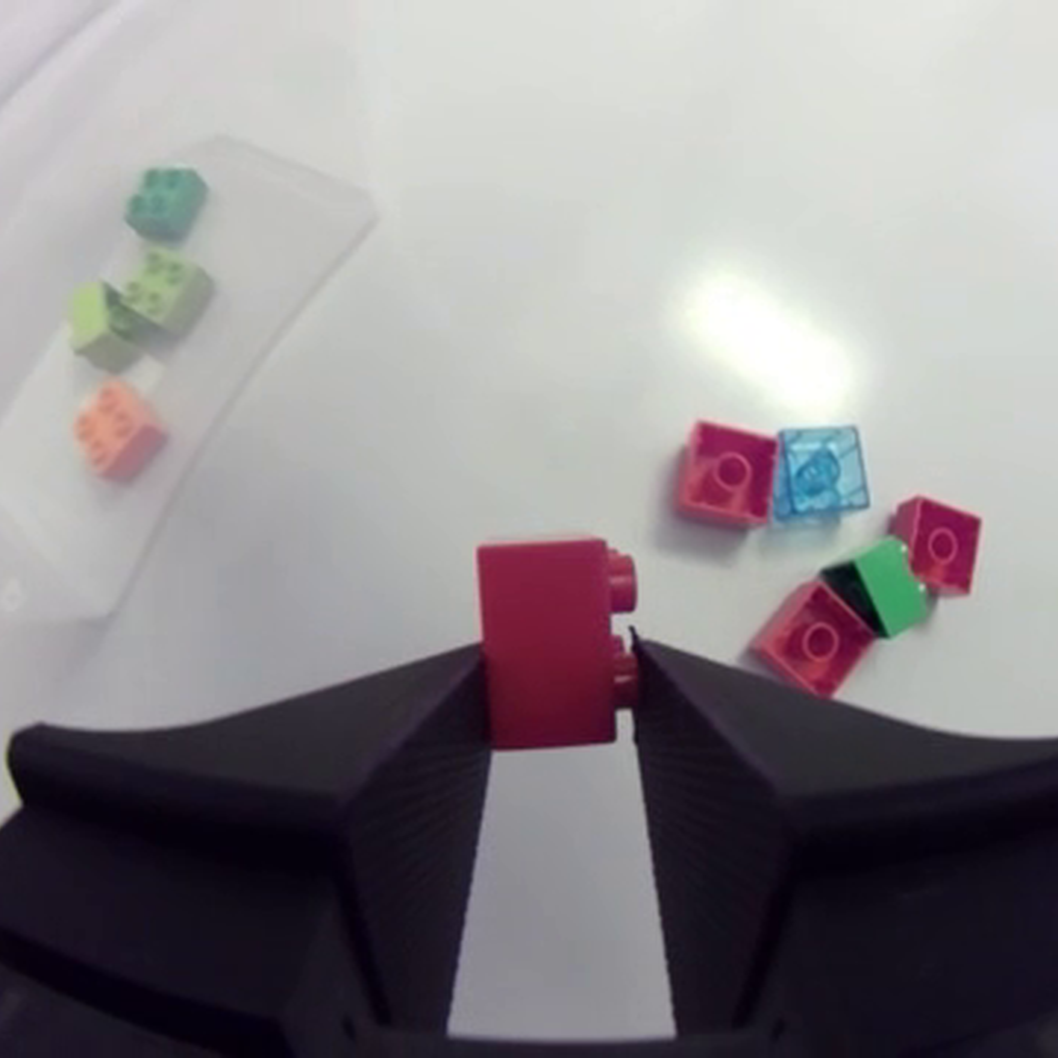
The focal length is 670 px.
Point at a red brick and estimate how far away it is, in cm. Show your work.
Pixel: (553, 645)
Endpoints: (555, 542), (563, 745)
Span in the image = √((563 - 555)² + (745 - 542)²) = 203 px
True span ≈ 3.2 cm
Distance from the camera = focal length · true span / span in the image = 670 · 3.2 / 203 = 10.6 cm
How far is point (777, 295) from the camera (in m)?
0.27
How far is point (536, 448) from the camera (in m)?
0.25
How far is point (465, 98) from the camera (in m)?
0.29
